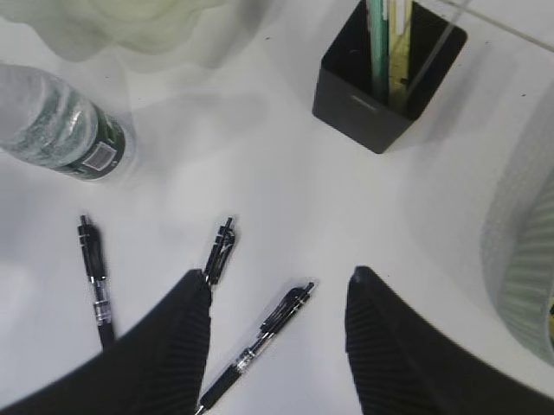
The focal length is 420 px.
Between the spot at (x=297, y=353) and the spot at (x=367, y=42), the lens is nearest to the spot at (x=367, y=42).
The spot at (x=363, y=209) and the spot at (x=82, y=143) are 22.8 centimetres apart.
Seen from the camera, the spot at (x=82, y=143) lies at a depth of 29.2 centimetres.
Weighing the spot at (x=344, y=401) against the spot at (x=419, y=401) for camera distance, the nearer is the spot at (x=419, y=401).
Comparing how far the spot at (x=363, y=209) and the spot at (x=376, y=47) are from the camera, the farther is the spot at (x=363, y=209).
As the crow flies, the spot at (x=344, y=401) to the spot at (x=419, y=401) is 31.7 centimetres.
